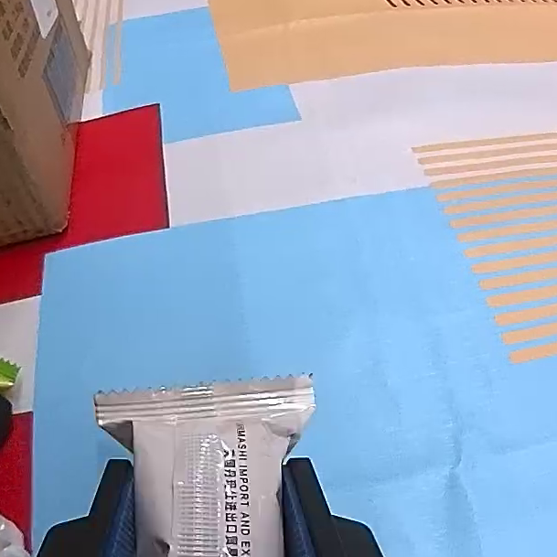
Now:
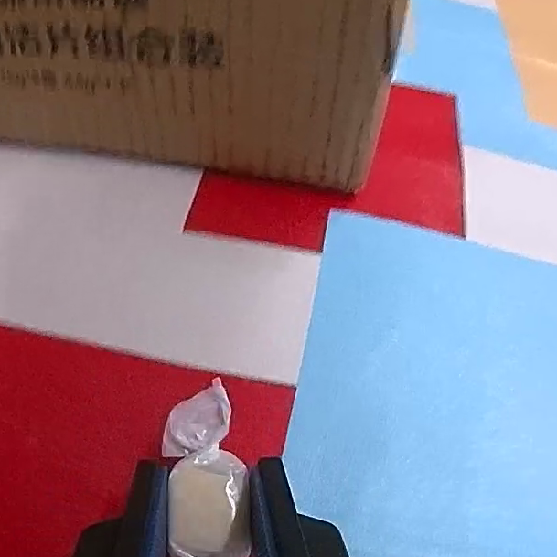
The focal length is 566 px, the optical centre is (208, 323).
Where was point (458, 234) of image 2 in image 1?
[163, 225]
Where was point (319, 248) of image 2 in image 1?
[39, 289]
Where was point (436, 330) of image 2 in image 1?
[149, 319]
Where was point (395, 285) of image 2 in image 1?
[106, 295]
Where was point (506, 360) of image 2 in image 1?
[223, 319]
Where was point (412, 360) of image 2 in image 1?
[129, 353]
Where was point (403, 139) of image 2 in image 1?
[105, 164]
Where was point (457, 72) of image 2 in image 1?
[163, 80]
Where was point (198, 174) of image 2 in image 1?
out of view
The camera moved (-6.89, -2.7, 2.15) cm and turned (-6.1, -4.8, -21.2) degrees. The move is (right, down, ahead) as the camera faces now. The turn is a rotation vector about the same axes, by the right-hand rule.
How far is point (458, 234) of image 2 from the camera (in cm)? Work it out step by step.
Same point in image 1: (163, 225)
Lens distortion: too large to triangulate
Depth by eye: about 18.1 cm
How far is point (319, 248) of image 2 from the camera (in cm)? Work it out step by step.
Same point in image 1: (39, 289)
Lens distortion: too large to triangulate
Depth by eye: about 18.0 cm
